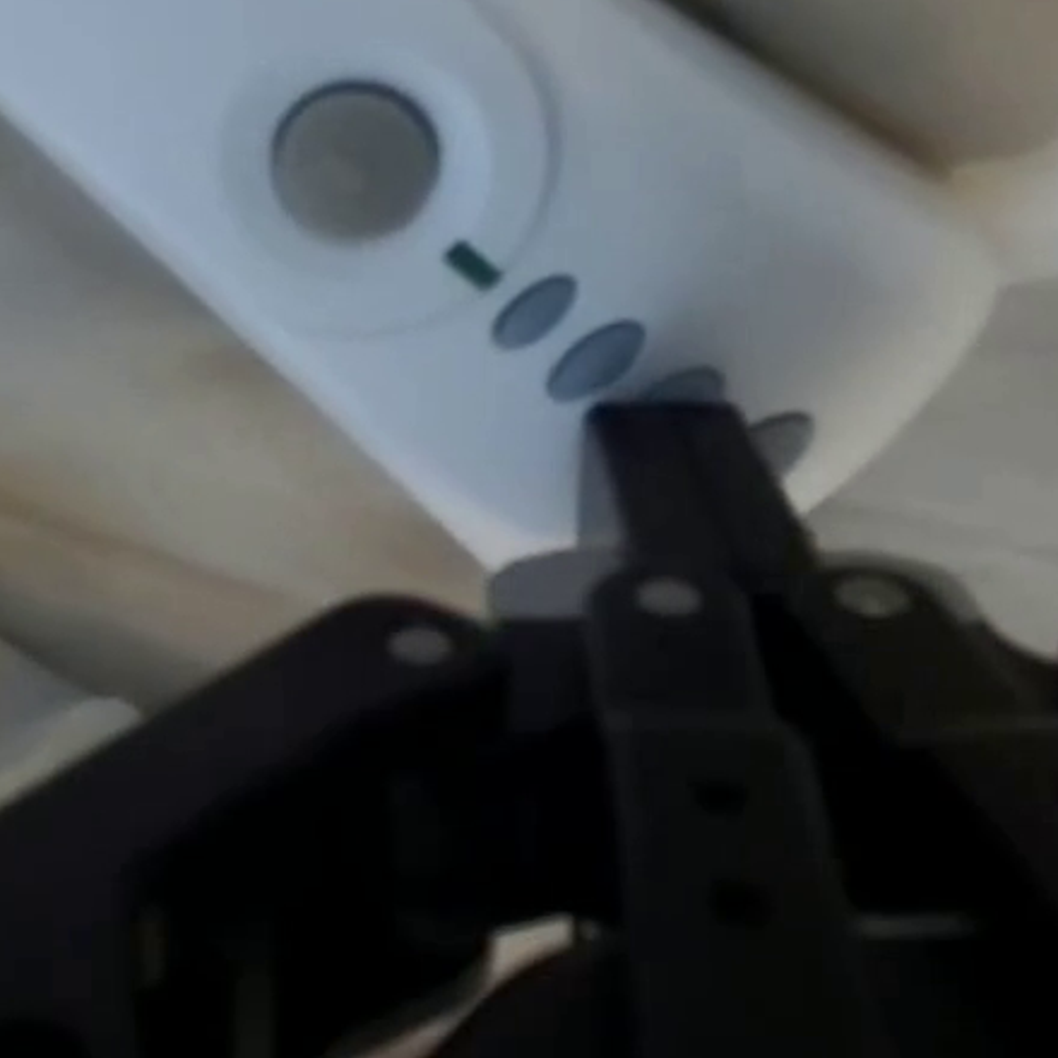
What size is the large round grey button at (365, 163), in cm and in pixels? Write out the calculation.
Actual size ≈ 1.5 cm
Opposite edges: (270, 163), (438, 163)
Size in pixels = 438 − 270 = 168 px
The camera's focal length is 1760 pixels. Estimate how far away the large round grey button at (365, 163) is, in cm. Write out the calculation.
Depth = focal length × actual size ÷ size in pixels = 1760 × 1.5 ÷ 168 = 15.7 cm
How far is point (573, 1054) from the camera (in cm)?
8.6
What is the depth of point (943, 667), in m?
0.12
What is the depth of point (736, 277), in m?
0.16
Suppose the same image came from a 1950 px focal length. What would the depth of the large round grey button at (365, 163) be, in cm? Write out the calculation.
Depth = focal length × actual size ÷ size in pixels = 1950 × 1.5 ÷ 168 = 17.4 cm
